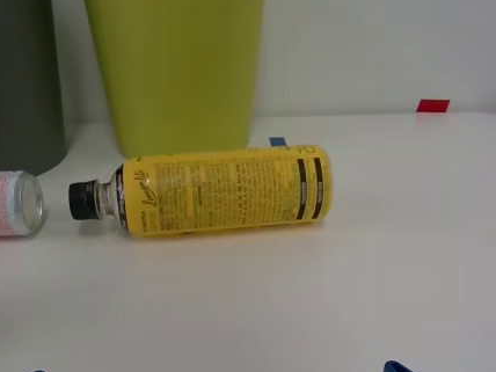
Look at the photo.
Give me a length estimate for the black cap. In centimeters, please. 3.0 cm
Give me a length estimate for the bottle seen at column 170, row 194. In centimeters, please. 20.3 cm
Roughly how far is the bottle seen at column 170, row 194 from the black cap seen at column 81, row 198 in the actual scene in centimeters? 7.1 cm
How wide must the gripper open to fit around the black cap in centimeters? 1.9 cm
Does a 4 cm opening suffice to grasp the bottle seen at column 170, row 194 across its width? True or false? False
